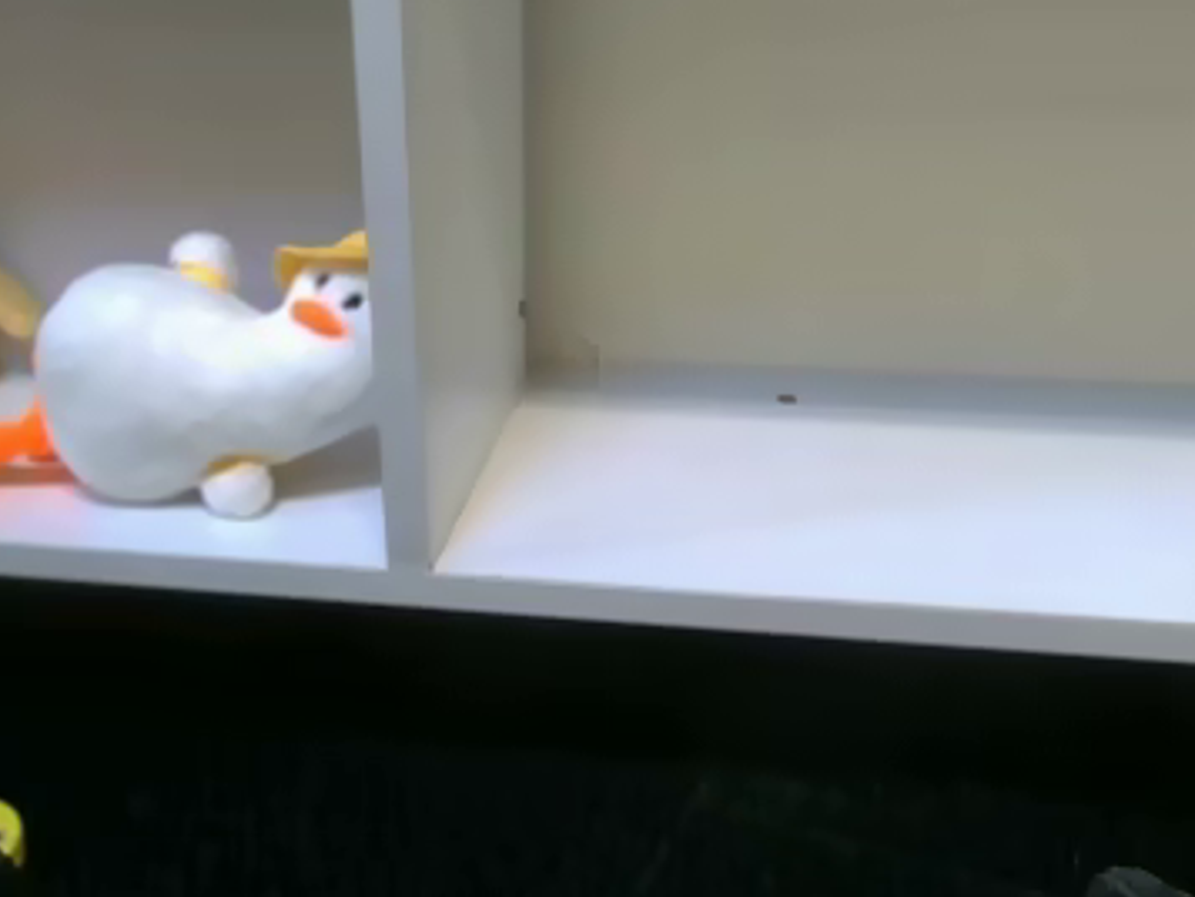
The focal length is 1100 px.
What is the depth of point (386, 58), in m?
0.270
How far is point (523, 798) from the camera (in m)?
0.369
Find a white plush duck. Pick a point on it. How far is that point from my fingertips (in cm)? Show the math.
Where the fingertips would meet: at (553, 876), depth ≈ 9.9 cm
White plush duck: at (195, 383), depth ≈ 33.5 cm
Forward = object depth - fingertip depth = 33.5 - 9.9 = 23.6 cm
Right of the fingertips ≈ -10.8 cm
Down from the fingertips ≈ -7.8 cm
Total distance = √(forward² + right² + down²) = √(23.6² + (-10.8)² + (-7.8)²) = 27.1 cm
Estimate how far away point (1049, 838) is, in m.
0.349
